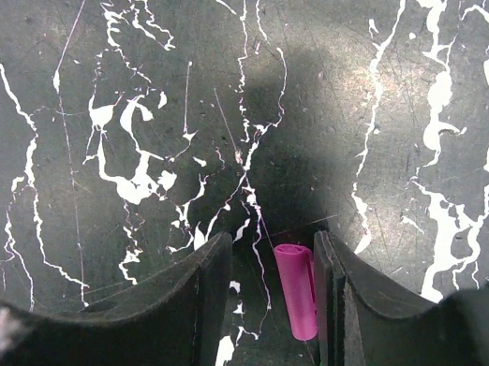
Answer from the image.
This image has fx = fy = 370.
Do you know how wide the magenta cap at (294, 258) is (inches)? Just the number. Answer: 0.5
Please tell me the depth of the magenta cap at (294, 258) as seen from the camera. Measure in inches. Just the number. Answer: 5.7
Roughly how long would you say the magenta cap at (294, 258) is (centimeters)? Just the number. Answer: 4.1
